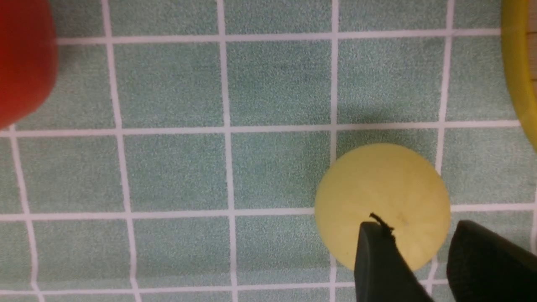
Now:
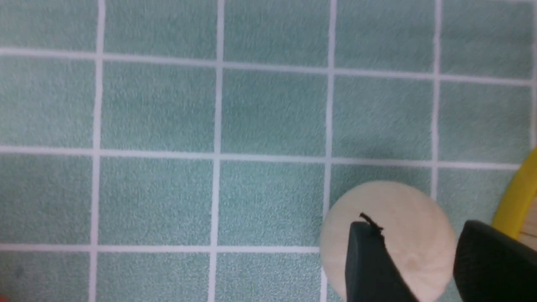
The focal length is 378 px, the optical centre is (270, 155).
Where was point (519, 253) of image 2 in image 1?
on the gripper
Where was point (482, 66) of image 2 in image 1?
out of view
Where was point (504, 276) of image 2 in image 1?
on the gripper
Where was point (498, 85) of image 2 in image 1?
out of view
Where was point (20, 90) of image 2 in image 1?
out of view
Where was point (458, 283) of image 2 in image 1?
on the gripper
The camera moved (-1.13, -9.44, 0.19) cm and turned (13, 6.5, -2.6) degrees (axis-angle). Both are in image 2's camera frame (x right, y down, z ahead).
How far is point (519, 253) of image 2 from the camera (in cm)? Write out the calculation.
In image 1: it moves with the camera, so can't triangulate
Depth ≈ 9.2 cm
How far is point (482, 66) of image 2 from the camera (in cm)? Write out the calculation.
In image 1: out of view, so can't triangulate
Depth ≈ 18.3 cm
